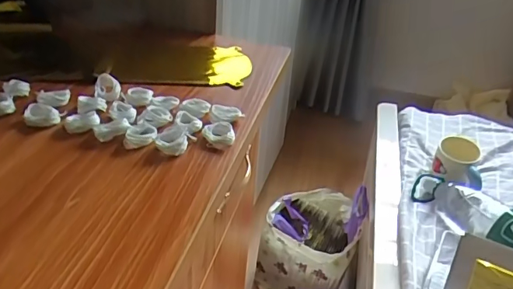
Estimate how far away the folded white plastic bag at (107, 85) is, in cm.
49.0
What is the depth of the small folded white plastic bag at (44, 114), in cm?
44.1
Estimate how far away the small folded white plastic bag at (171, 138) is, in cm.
41.9
